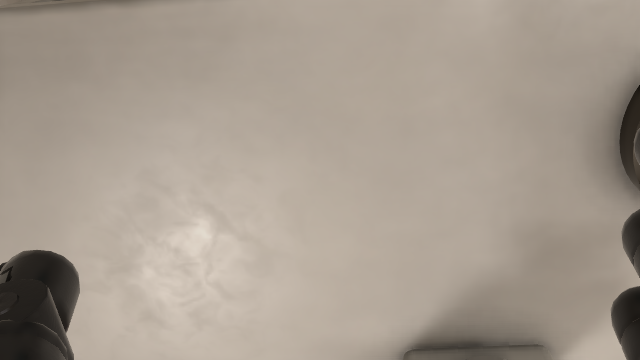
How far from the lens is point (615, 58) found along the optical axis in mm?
407

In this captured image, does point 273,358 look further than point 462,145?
Yes

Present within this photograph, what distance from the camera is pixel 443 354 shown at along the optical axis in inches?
20.27

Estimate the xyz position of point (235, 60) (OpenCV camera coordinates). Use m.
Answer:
(-0.064, -0.090, 0.416)

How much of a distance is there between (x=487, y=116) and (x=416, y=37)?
0.278 feet

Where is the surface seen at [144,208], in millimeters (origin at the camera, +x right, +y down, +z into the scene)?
(-151, 24, 472)

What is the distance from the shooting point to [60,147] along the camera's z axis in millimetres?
450

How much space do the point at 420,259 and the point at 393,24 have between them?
0.205 m

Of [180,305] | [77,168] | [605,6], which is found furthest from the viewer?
[180,305]

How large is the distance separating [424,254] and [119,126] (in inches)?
10.95

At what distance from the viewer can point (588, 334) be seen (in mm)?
515

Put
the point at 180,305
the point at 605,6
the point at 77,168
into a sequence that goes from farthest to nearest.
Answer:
the point at 180,305 → the point at 77,168 → the point at 605,6

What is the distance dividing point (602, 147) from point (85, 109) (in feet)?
1.350

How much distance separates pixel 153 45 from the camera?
413mm

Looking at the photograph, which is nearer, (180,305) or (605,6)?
(605,6)

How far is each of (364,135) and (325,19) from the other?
0.095 meters

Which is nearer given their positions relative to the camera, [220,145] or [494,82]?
[494,82]

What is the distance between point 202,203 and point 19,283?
13.75 inches

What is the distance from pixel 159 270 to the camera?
498mm

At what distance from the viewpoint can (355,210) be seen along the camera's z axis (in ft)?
1.531

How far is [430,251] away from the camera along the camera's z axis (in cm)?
48.2

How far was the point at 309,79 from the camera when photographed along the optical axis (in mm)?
420

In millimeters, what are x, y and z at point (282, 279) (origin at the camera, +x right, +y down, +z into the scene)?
(-34, 90, 498)
